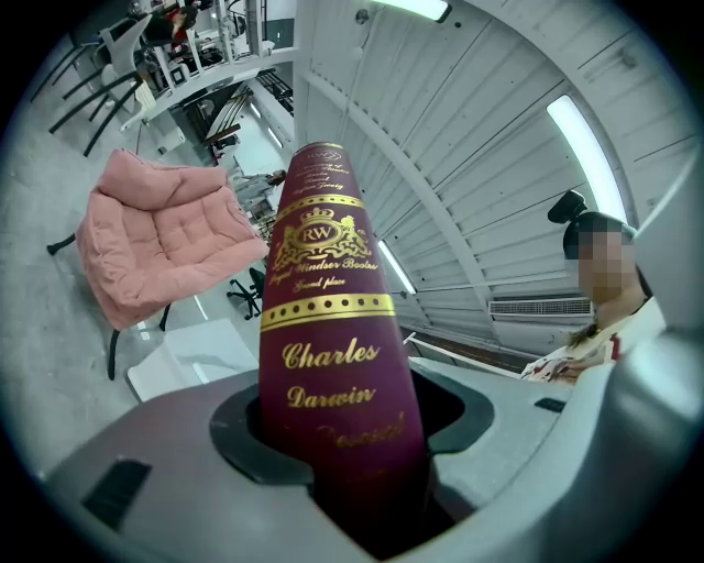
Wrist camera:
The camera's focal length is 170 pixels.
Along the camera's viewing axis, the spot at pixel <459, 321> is 2.91m out.
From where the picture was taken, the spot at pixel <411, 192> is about 2.22m away.
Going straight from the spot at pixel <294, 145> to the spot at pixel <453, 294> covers 5.34m.
